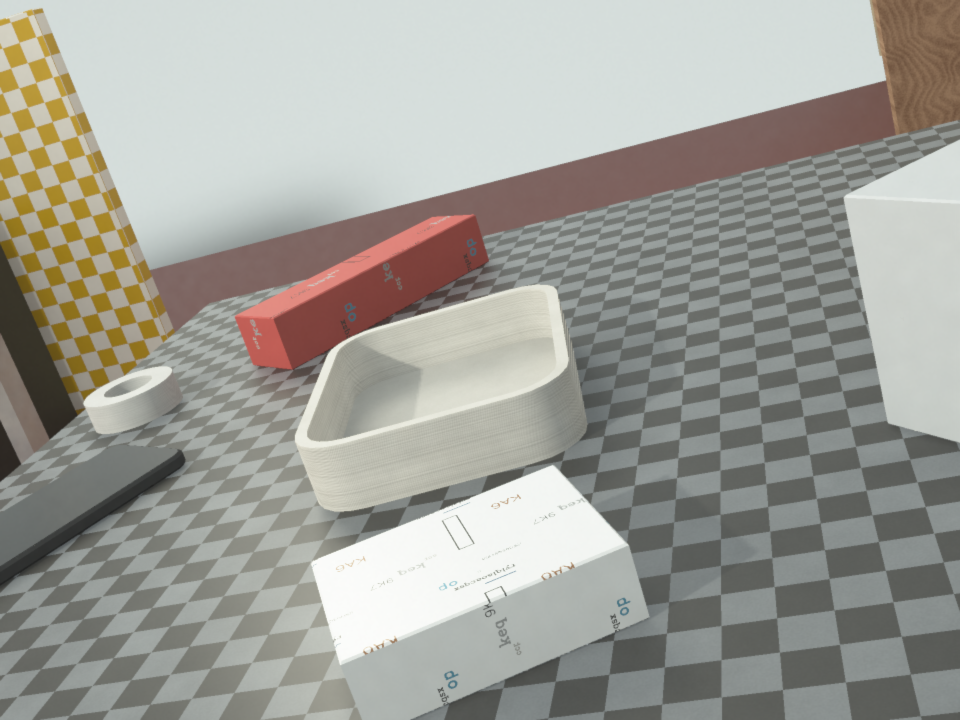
Camera-to-point at (892, 357) range?
A: 0.741 metres B: 2.252 metres C: 0.425 metres D: 1.292 metres
Answer: C
I'm trying to tell which is farther from the camera, the tray at pixel (439, 380) or the box at pixel (360, 291).
A: the tray B: the box
Answer: B
Between the box at pixel (360, 291) and the tray at pixel (439, 380), how far is it?
A: 0.079 metres B: 0.161 metres
Answer: B
I want to know how far the point at (493, 224) is from the camera.
A: 3.218 metres B: 4.528 metres
Answer: B
If you stretched a string from the point at (493, 224) straight to the point at (405, 219), how long would it be?
A: 2.369 metres B: 0.713 metres C: 1.299 metres D: 4.320 metres
Answer: B
What distance is the point at (178, 467) from the camera at?
A: 0.368 metres B: 0.627 metres
Answer: B
the depth at the point at (357, 374)?
A: 0.647 metres B: 1.530 metres C: 0.995 metres
Answer: A
